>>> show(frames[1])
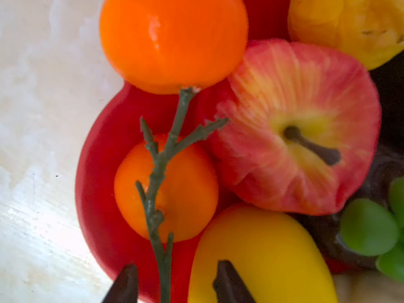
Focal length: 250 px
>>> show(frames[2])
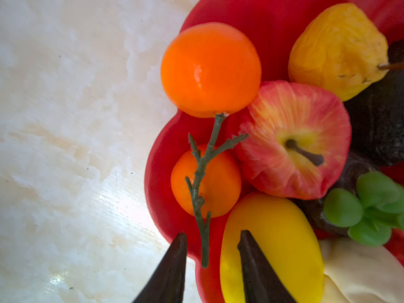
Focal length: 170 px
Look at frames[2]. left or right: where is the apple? Right.
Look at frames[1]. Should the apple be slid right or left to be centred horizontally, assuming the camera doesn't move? Left.
